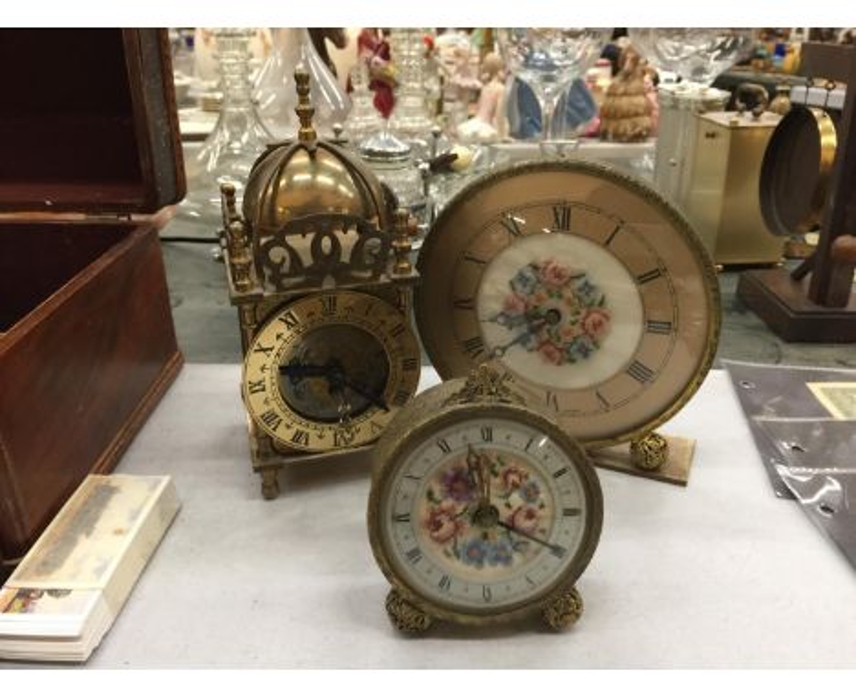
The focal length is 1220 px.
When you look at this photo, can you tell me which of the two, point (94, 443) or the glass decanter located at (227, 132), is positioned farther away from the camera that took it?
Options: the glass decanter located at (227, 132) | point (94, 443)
the glass decanter located at (227, 132)

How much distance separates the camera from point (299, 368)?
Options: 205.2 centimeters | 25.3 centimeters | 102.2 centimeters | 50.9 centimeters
50.9 centimeters

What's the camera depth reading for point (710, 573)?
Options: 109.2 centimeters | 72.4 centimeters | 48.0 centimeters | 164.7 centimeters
48.0 centimeters

